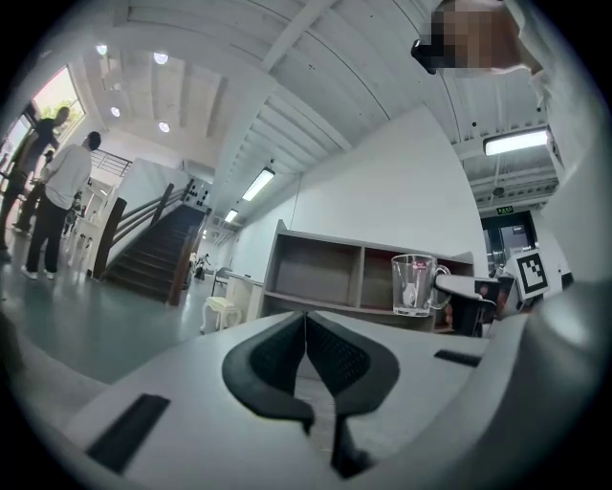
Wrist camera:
Could you check which is nearer to the camera, the shelf at [326, 274] or the cup at [413, 285]?
a) the cup b) the shelf
a
Tell me the distance between the camera and the point at [301, 224].
a) 13.4 ft b) 6.3 ft c) 2.9 ft d) 28.6 ft
b
Please tell me the depth of the point at [394, 230] as seen from the camera.
a) 3.0 ft b) 2.0 ft
a
Can you tell me which is farther away, the point at [256, 296] or the point at [234, 243]?
a) the point at [234, 243] b) the point at [256, 296]
a
Who is nearer to the camera, the point at [185, 293] or the point at [362, 150]?
a) the point at [362, 150] b) the point at [185, 293]
a
Could you estimate how far the point at [385, 284] is from the camera?
a) 1.8 ft b) 3.7 ft c) 0.9 ft
a
I need the actual distance from the point at [362, 150] to the shelf at [326, 274], not the on-screen one.
a) 5.1 ft b) 3.3 ft c) 2.1 ft
a
